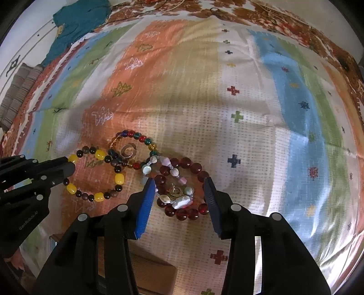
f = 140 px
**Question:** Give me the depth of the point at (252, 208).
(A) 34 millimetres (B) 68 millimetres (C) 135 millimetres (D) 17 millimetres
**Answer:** (C) 135 millimetres

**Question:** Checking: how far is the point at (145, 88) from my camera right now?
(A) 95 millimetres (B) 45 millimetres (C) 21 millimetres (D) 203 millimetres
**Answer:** (D) 203 millimetres

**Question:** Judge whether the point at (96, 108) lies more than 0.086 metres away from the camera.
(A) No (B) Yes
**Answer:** (B) Yes

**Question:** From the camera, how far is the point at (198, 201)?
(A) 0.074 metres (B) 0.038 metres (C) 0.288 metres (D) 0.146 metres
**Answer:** (D) 0.146 metres

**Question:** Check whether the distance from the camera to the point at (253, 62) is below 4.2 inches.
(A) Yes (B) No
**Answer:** (B) No

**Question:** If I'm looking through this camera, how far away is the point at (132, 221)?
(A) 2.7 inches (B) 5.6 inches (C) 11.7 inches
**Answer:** (A) 2.7 inches

